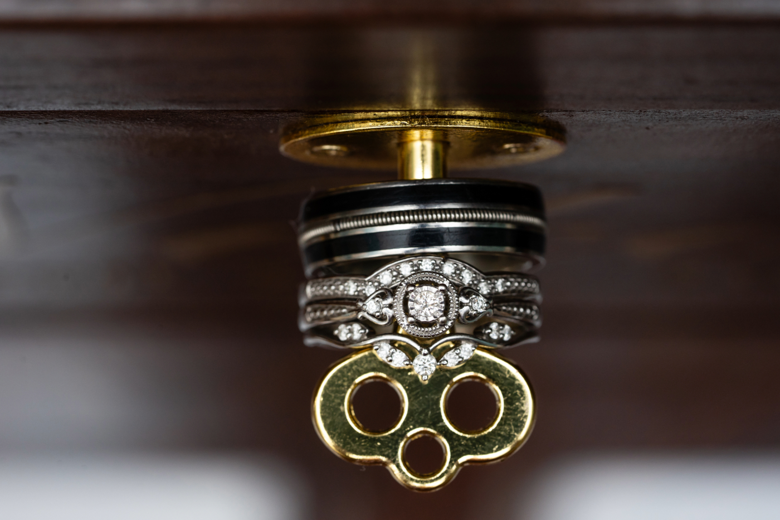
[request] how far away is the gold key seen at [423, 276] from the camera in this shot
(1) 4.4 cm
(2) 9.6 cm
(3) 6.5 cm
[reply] 2
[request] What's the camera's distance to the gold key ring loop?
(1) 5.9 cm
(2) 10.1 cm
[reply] 2
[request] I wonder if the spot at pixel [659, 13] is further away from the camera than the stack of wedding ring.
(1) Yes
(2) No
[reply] 2
